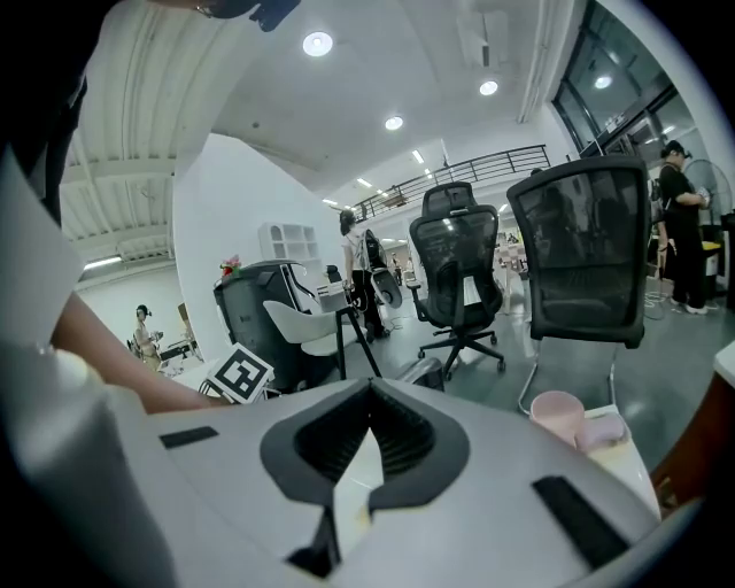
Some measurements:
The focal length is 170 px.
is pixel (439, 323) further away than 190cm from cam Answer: No.
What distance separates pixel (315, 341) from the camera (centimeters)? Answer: Somewhere near 100.0cm.
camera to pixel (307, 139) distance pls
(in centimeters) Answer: 437.3cm, roughly.
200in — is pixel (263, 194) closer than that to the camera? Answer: Yes.
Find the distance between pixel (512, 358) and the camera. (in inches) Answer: Maybe 38.4in.
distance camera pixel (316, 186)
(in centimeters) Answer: 636.0cm, roughly.
